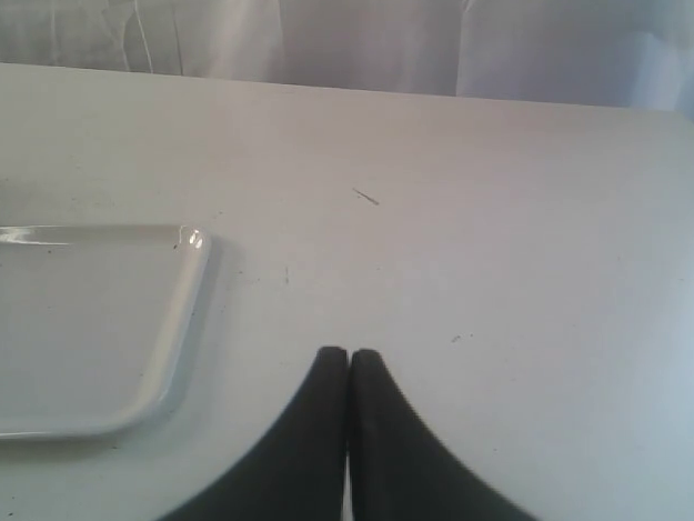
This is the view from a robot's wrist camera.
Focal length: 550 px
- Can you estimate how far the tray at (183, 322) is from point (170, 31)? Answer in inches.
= 22.5
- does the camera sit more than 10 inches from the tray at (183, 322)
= yes
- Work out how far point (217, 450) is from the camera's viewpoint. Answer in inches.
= 11.2
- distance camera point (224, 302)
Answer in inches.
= 14.9
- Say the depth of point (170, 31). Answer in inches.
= 30.5
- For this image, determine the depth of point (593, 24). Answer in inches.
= 27.5
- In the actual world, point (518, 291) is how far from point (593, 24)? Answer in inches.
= 19.4
